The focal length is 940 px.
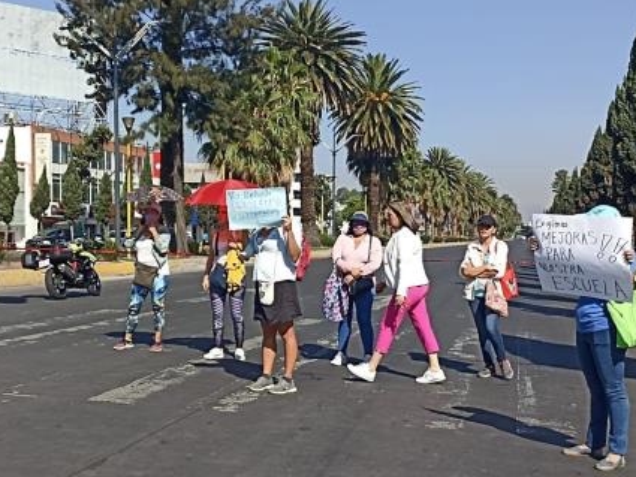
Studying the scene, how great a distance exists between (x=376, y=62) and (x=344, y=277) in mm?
59428

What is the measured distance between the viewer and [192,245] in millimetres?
51250

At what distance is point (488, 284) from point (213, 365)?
321 cm

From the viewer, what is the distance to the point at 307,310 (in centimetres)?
1920

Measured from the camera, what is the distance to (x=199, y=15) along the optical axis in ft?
142

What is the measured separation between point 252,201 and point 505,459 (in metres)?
3.71

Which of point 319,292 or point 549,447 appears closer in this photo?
point 549,447

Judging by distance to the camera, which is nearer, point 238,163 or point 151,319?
point 151,319

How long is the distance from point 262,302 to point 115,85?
32.0 meters

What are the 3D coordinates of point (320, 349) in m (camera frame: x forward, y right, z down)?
(12.64, 0.04, 1.49)

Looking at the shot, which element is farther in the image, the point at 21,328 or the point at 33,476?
the point at 21,328

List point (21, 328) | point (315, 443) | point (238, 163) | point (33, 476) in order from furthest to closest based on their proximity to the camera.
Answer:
point (238, 163) > point (21, 328) > point (315, 443) > point (33, 476)

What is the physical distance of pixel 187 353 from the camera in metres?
11.6

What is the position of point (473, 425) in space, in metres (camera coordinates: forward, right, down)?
(7.74, 1.28, 1.54)

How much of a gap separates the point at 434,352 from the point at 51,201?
69016 millimetres

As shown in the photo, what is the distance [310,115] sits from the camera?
171 feet

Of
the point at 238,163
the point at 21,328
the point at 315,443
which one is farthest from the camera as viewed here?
the point at 238,163

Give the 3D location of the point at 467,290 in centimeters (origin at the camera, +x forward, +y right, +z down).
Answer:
(1044, 165, 58)

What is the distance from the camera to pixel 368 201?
247 feet

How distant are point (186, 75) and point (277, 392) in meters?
34.8

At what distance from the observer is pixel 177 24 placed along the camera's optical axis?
1690 inches

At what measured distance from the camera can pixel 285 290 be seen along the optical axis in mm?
8852

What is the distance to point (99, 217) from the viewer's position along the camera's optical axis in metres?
77.6
